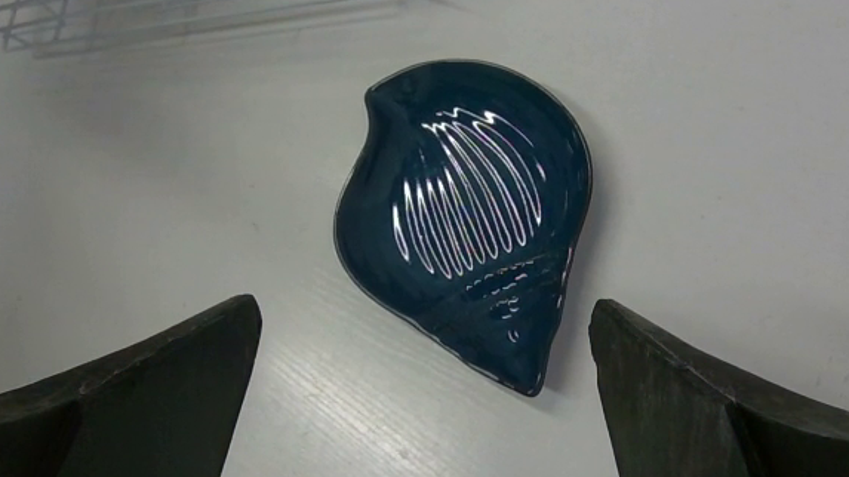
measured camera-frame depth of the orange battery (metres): not in this picture
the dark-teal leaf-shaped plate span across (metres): 0.146
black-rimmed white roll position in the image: black-rimmed white roll not visible
